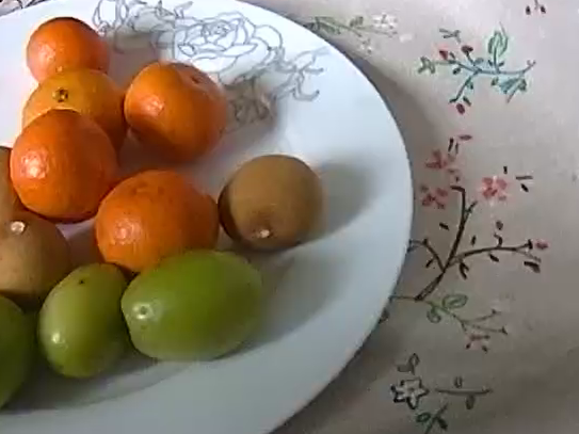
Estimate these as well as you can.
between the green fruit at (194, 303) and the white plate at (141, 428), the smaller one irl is the green fruit.
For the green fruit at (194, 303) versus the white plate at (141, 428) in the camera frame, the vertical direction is up.
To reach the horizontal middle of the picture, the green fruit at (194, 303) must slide right.
